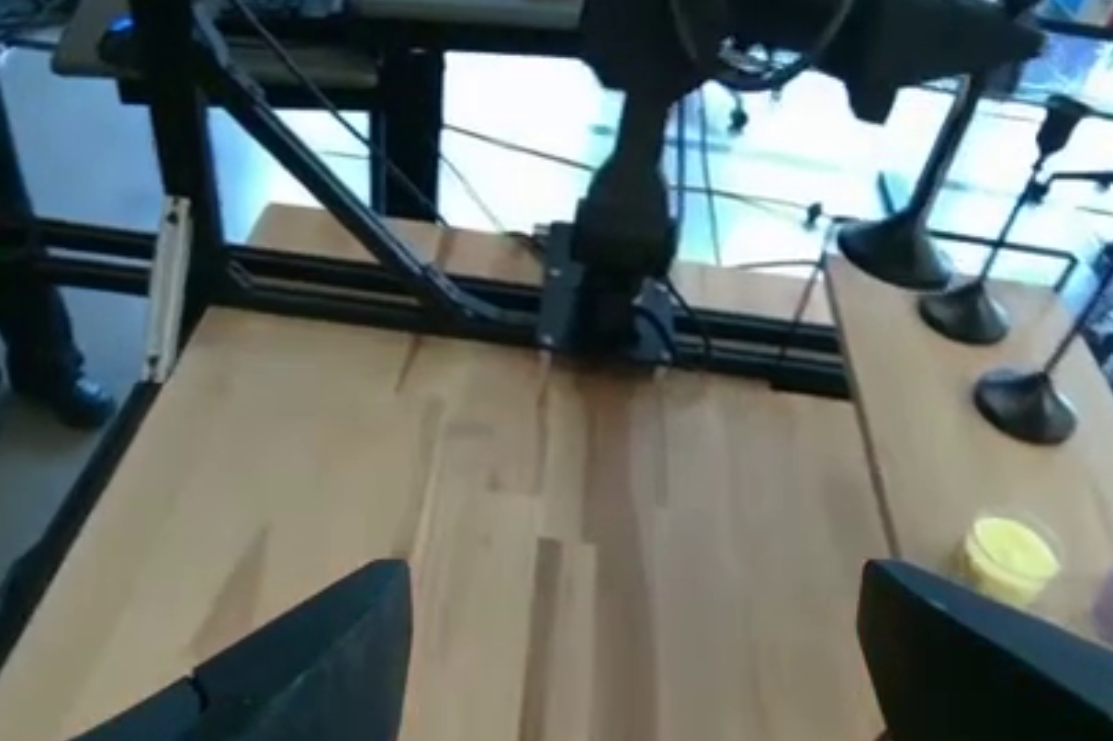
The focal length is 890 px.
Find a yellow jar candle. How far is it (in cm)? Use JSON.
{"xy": [1006, 549], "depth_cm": 47.5}
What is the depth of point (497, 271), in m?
0.91
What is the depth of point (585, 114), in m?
2.99
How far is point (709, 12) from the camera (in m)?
0.38
